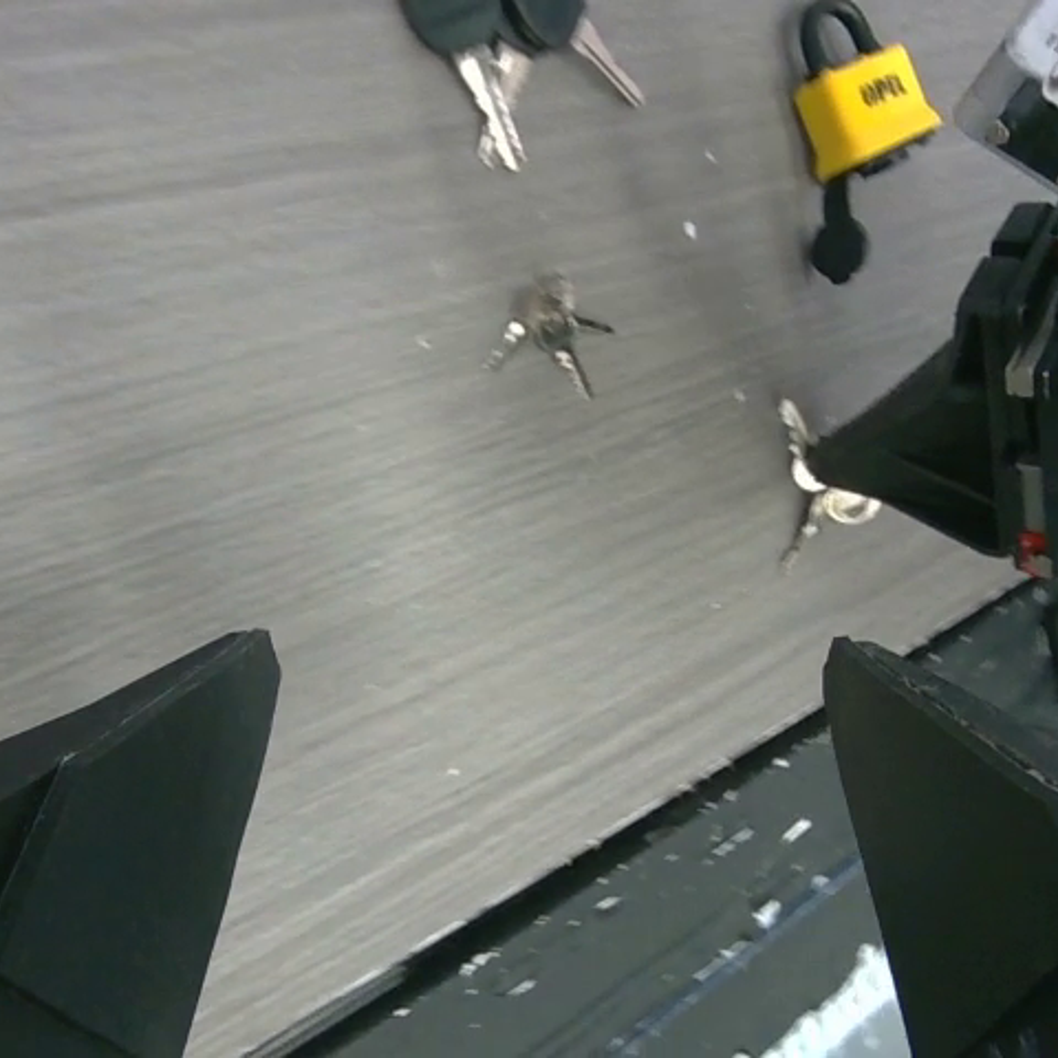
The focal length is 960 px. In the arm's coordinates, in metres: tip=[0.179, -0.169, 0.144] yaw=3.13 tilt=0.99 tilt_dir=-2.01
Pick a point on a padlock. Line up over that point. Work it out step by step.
Padlock: at (865, 111)
Where the gripper would land: (285, 596)
Offset right in the image ≈ 0.205 m
Offset up in the image ≈ 0.172 m
Image right, in the arm's axes = (cos(yaw), sin(yaw)) = (cos(3.13), sin(3.13)) = (-1.000, 0.012)
Image up, in the arm's axes = (-sin(yaw), cos(yaw)) = (-0.012, -1.000)
Move = offset right × image right + offset up × image up = 0.205 × (-1.000, 0.012) + 0.172 × (-0.012, -1.000) = (-0.207, -0.170) m
Target = tip + move = (0.179, -0.169) + (-0.207, -0.170) = (-0.028, -0.339) m
Length of the move = √((-0.207)² + (-0.170)²) = 0.268 m
Lined up before the move (within 0.02 m)? 0.268 ≥ 0.02, so no
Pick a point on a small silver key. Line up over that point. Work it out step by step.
Small silver key: at (477, 65)
Where the gripper would land: (285, 596)
Offset right in the image ≈ 0.054 m
Offset up in the image ≈ 0.158 m
Image right, in the arm's axes = (cos(yaw), sin(yaw)) = (cos(3.13), sin(3.13)) = (-1.000, 0.012)
Image up, in the arm's axes = (-sin(yaw), cos(yaw)) = (-0.012, -1.000)
Move = offset right × image right + offset up × image up = 0.054 × (-1.000, 0.012) + 0.158 × (-0.012, -1.000) = (-0.056, -0.157) m
Target = tip + move = (0.179, -0.169) + (-0.056, -0.157) = (0.123, -0.326) m
Length of the move = √((-0.056)² + (-0.157)²) = 0.167 m
Lined up before the move (within 0.02 m)? 0.167 ≥ 0.02, so no
